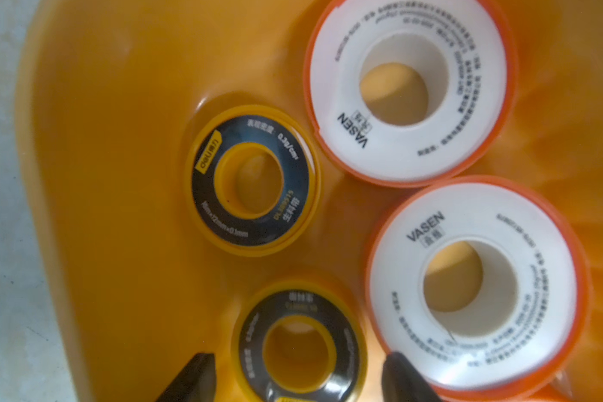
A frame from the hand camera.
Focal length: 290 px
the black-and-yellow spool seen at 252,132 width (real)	5.3 cm
